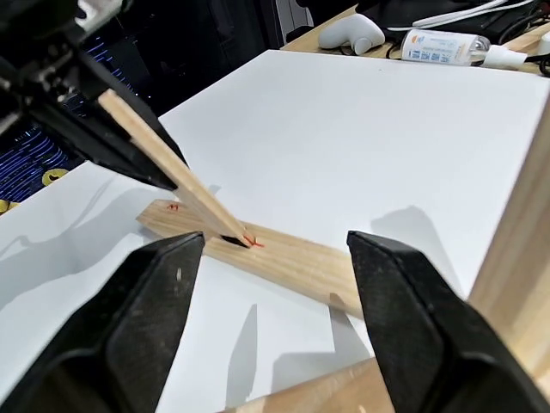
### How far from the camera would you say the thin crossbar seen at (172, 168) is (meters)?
0.150

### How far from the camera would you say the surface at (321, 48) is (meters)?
0.513

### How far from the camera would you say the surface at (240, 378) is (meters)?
0.162

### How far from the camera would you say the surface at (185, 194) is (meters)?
0.164

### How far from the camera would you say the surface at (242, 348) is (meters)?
0.173

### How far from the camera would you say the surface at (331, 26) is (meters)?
0.481

